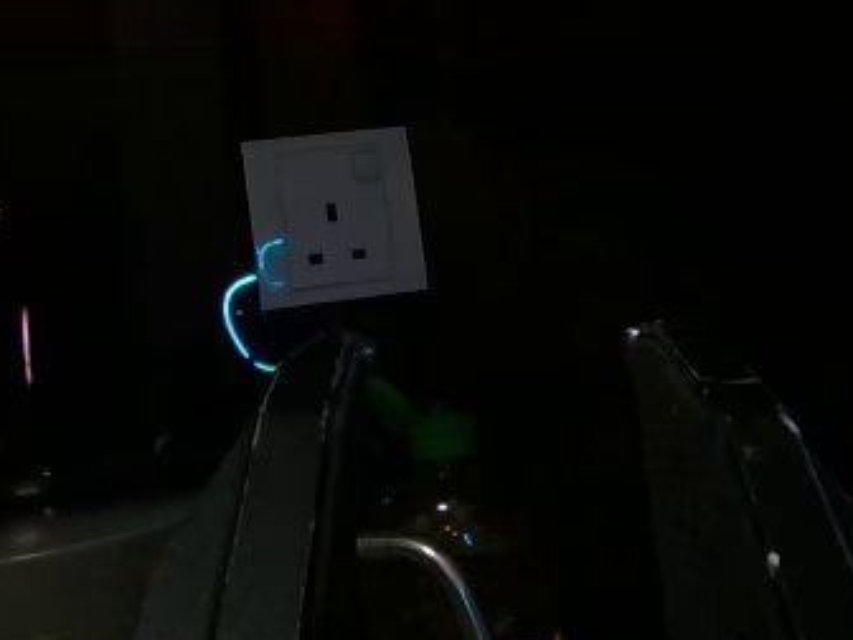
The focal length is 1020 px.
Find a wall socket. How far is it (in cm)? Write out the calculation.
Position in the image: (331, 196)
Edges: (324, 135), (344, 299)
Apparent size = √((344 − 324)² + (299 − 135)²) = 165 px
True size ≈ 8.4 cm
Depth = focal length × true size ÷ apparent size = 1020 × 8.4 ÷ 165 = 51.9 cm
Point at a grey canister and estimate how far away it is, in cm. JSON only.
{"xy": [8, 620], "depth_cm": 34.0}
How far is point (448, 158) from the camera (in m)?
0.53
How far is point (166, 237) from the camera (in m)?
0.51
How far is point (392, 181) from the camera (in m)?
0.52
